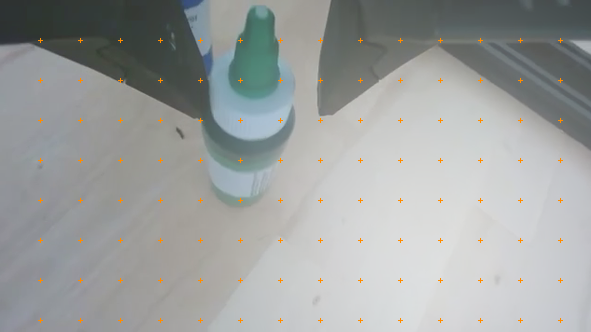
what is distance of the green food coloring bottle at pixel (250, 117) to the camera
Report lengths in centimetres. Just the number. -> 9.2
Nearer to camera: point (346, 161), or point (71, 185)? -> point (71, 185)
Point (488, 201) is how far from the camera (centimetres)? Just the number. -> 20.6
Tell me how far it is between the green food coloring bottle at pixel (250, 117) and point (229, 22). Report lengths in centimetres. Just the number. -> 16.6
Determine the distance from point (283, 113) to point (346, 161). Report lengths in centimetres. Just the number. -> 10.9
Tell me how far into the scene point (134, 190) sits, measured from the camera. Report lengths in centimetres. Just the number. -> 16.5
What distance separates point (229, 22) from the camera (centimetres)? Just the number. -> 22.4
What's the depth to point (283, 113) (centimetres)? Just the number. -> 9.6
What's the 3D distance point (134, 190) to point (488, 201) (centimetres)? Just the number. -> 22.4
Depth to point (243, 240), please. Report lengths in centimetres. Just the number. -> 16.7
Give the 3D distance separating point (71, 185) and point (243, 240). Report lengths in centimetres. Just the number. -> 9.7
